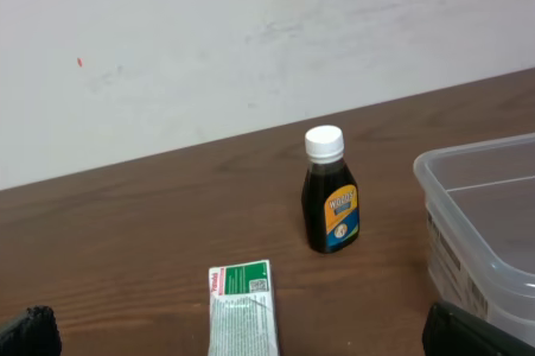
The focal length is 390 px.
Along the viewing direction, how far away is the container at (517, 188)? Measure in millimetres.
Estimated at 278 mm.
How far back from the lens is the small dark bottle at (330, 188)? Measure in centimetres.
Its depth is about 31.6 cm.
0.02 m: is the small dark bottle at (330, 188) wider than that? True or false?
True.
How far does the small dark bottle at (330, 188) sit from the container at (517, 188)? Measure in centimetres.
About 13.3 cm, straight-line.
